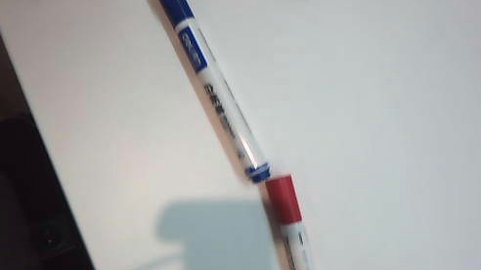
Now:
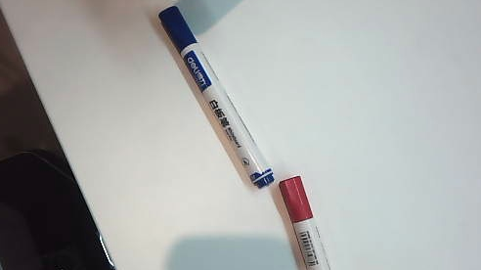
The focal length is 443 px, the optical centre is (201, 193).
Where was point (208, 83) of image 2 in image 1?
[204, 65]
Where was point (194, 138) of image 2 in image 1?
[185, 124]
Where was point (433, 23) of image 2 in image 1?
[457, 11]
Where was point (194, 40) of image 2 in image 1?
[190, 14]
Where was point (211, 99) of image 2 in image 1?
[206, 82]
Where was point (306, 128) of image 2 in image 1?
[308, 120]
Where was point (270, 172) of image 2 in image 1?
[266, 168]
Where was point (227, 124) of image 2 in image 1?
[222, 112]
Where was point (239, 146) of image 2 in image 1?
[234, 136]
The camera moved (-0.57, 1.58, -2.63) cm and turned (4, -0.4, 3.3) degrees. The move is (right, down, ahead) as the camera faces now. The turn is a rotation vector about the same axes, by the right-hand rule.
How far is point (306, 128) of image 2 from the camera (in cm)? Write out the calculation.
In image 1: (308, 120)
Lens distortion: small
Without the rotation = (308, 120) rotated by (-4, 0.4, -3.3) degrees = (307, 145)
Parallax in y = 145 - 128 = 17 px
Pixels from centre = 145 - 193 = -48 px
Depth = (focal length * move down - pixels from centre * move ahead) / parallax = (443 * 1.58 - (-48) * (-2.63)) / 17 = (699.94 - 126.24) / 17 = 573.7 / 17 = 33.7 cm
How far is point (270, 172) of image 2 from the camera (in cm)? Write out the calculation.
In image 1: (266, 168)
Lens distortion: small
Without the rotation = (266, 168) rotated by (-4, 0.4, -3.3) degrees = (268, 195)
Parallax in y = 195 - 172 = 23 px
Pixels from centre = 195 - 193 = 2 px
Depth = (focal length * move down - pixels from centre * move ahead) / parallax = (443 * 1.58 - 2 * (-2.63)) / 23 = (699.94 - (-5.26)) / 23 = 705.2 / 23 = 30.7 cm
